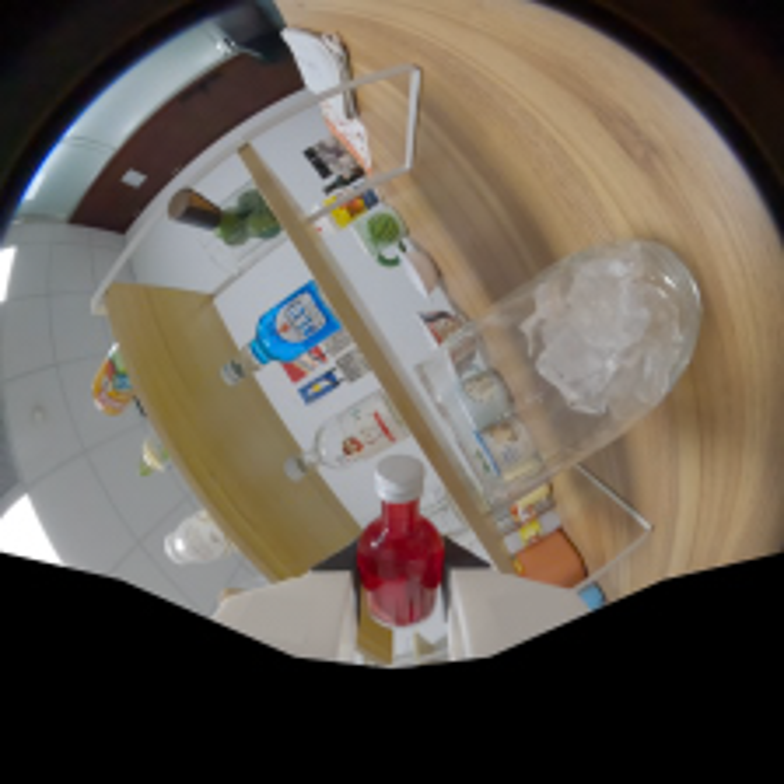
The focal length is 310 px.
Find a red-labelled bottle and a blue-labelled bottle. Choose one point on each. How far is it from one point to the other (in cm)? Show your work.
Red-labelled bottle: at (358, 428), depth ≈ 19.5 cm
Blue-labelled bottle: at (299, 323), depth ≈ 18.0 cm
Difference in the image plane ≈ 7.5 cm
Depth difference = 19.5 − 18.0 = 1.5 cm
Straight-line distance = √(difference in the image plane² + depth difference²) = √(7.5² + 1.5²) = 7.6 cm
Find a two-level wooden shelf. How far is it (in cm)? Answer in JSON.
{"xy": [341, 299], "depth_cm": 16.3}
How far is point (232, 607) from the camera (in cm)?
6.1
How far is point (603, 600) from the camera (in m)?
0.45
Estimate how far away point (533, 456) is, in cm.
8.8
